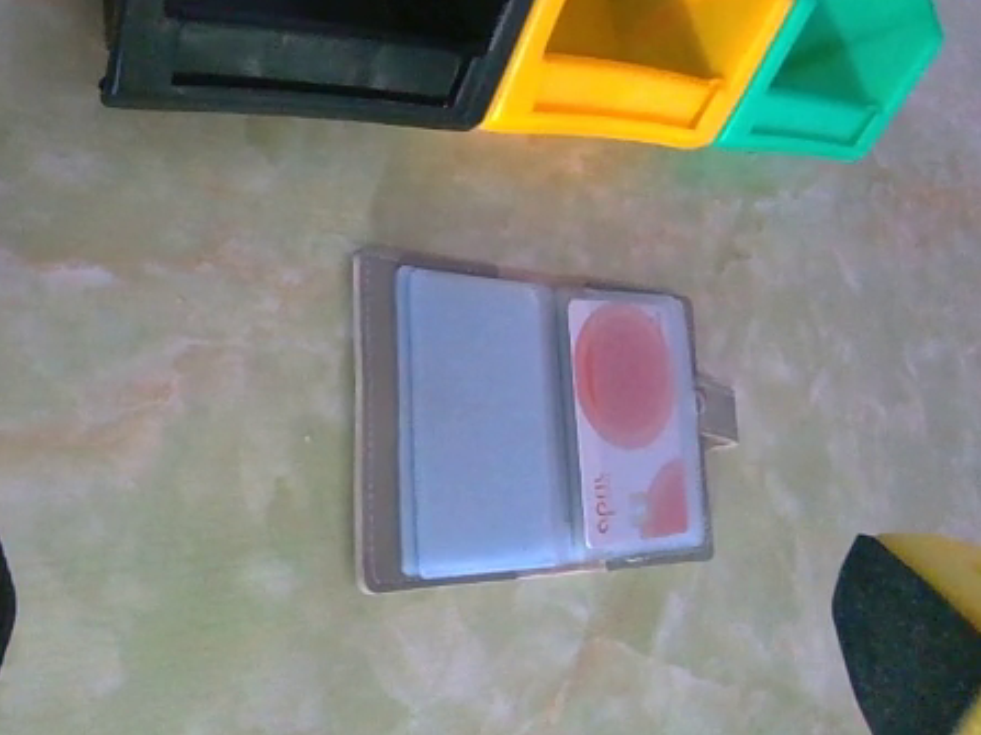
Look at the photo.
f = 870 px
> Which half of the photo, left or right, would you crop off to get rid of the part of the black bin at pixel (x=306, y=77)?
left
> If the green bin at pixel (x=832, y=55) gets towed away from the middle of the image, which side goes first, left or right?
right
